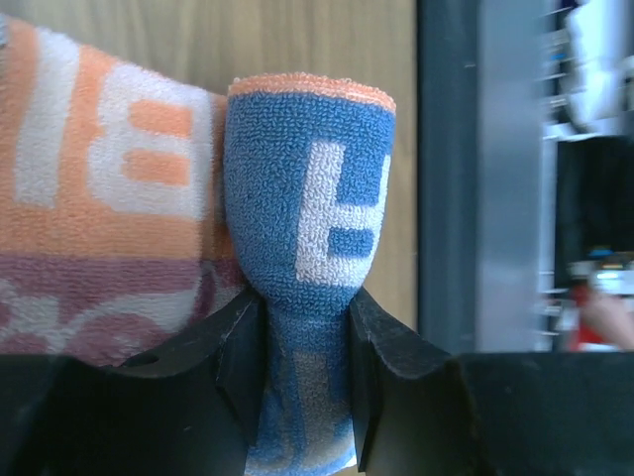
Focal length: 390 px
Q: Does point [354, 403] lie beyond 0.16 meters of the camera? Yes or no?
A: No.
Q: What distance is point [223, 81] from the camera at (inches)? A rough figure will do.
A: I'd say 5 inches.
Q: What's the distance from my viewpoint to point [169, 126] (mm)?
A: Point [169, 126] sits about 121 millimeters away.
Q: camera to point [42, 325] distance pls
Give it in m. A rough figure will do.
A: It's 0.10 meters away.
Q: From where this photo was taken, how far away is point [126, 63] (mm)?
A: 110 millimeters or so.
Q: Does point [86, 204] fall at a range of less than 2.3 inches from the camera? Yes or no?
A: No.
